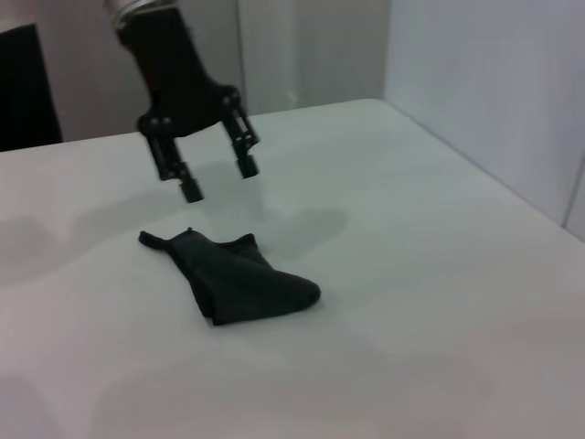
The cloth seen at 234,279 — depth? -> 18.7 inches
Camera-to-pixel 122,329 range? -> 18.2 inches
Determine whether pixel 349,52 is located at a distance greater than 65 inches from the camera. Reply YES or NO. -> NO
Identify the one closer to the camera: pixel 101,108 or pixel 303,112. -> pixel 303,112
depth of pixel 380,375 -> 16.8 inches
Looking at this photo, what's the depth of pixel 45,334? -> 17.9 inches
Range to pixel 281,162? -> 27.8 inches
